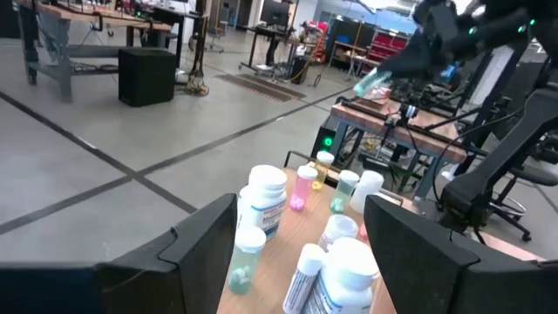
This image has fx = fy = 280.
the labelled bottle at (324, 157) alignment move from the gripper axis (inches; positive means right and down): [2, 4]
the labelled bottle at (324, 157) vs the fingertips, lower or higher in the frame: higher
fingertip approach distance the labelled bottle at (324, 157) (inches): 13
